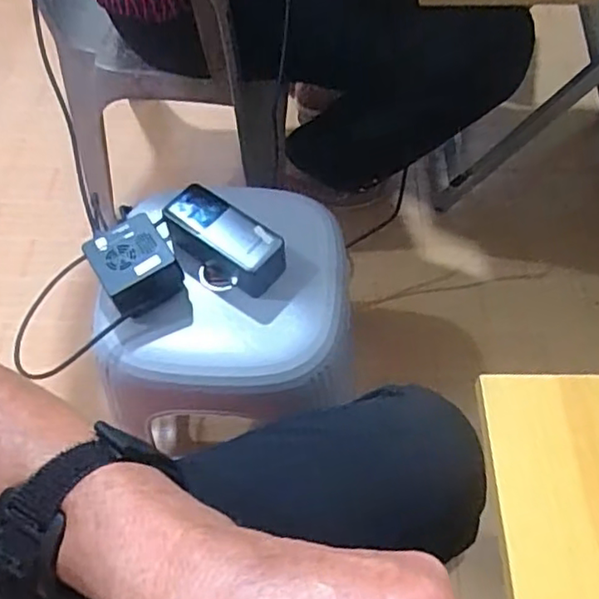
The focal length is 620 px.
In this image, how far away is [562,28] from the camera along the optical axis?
1.139 metres

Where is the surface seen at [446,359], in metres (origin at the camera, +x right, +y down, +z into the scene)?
(0.215, 0.088, 0.911)

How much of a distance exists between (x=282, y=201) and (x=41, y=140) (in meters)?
0.724

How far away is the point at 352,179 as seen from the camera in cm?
92.8

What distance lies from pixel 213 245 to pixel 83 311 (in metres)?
0.467

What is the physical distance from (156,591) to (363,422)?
225mm

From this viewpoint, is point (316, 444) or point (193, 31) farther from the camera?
point (193, 31)

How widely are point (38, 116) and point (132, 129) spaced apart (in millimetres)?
266

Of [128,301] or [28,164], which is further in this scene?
[28,164]

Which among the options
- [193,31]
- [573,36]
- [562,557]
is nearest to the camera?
[562,557]

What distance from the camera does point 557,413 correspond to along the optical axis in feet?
1.158

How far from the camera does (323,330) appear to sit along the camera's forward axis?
0.614 meters

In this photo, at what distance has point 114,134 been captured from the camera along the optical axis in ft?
3.844

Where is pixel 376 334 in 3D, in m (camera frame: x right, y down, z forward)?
(0.115, 0.052, 0.928)

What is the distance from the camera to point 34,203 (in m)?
1.095

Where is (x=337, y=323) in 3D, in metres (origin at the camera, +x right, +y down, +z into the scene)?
(0.038, 0.024, 0.624)

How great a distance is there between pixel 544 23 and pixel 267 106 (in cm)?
60.0

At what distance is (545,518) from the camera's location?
32.7 cm

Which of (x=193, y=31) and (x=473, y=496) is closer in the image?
(x=473, y=496)

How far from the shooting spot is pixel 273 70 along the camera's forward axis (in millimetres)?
808

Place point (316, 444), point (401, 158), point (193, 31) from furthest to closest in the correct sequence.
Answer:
point (401, 158), point (193, 31), point (316, 444)

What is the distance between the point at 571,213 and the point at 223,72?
709 millimetres

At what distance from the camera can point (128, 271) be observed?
59.1 centimetres
